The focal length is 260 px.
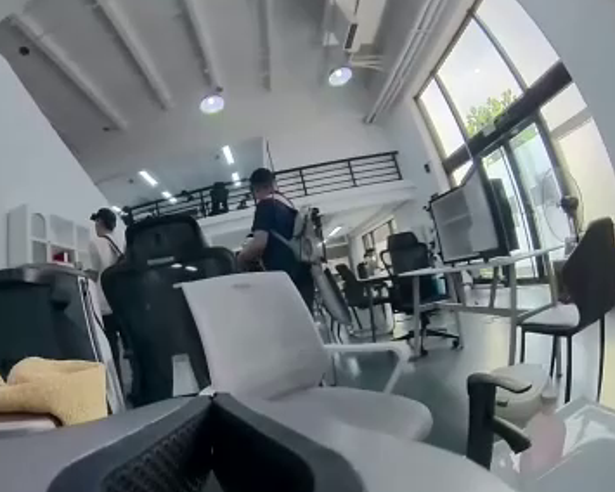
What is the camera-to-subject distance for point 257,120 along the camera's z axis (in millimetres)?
6177

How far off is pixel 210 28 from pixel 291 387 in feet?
19.969

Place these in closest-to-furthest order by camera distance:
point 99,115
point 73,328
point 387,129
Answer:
1. point 73,328
2. point 99,115
3. point 387,129

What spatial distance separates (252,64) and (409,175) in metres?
4.417

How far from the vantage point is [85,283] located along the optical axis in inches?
33.81

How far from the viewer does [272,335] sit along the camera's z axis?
851 mm

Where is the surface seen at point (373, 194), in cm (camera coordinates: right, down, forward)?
(155.7, -118.3, 641.1)

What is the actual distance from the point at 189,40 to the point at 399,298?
5.894 m

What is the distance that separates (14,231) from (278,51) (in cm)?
589.7

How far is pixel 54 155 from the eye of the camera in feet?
6.529

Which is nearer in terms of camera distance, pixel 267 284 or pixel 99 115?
pixel 267 284

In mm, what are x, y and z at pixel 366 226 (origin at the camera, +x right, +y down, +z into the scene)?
(1718, -579, 8009)

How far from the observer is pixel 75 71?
335.7 cm

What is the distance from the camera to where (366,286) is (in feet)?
10.530

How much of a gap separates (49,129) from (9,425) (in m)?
3.663

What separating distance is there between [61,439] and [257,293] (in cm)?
87.7

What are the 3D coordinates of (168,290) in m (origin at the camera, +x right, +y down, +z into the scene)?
(-0.463, 0.150, 0.794)

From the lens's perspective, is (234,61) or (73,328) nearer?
(73,328)

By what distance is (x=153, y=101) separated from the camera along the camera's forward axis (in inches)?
206.76

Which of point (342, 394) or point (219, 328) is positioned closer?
point (219, 328)

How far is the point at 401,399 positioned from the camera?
2.374 ft

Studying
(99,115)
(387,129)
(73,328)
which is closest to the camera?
(73,328)

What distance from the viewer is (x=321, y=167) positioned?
20.989ft
